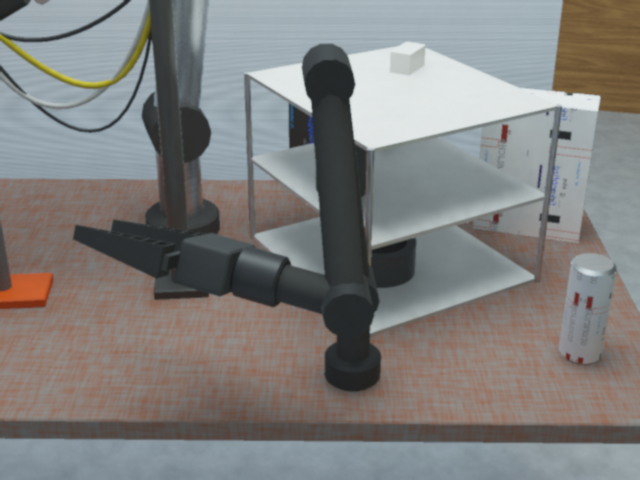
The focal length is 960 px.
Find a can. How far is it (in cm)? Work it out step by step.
Location: (587, 308)
Opposite edges: (577, 363), (595, 254)
Apparent size = sqrt((595 - 577)**2 + (363 - 254)**2) = 110 px
Real size ~ 13.9 cm
Distance = focal length * real size / apparent size = 960 * 13.9 / 110 = 121.3 cm
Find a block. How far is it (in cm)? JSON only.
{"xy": [407, 58], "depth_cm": 134.4}
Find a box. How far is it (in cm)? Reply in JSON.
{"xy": [529, 165], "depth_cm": 144.2}
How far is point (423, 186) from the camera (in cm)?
133.5
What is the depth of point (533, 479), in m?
2.12
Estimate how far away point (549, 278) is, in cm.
138.0
